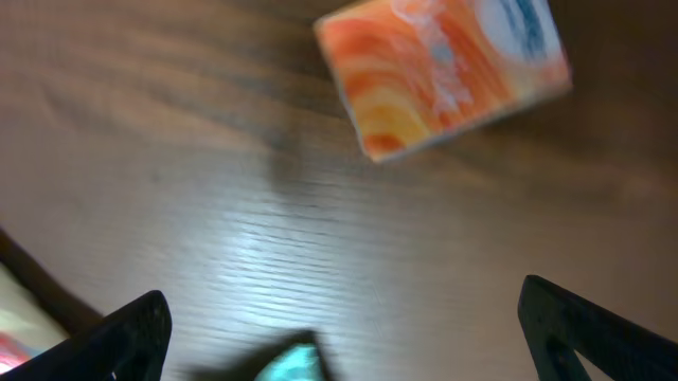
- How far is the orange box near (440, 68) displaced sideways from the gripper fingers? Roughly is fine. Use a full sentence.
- The off-center distance of the orange box near (440, 68) from the gripper centerline is 3 cm to the right.
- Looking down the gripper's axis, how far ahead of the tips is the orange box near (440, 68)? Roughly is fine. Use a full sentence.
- In the pointing direction, the distance still to close between the jaws and the orange box near (440, 68) is 5 cm.
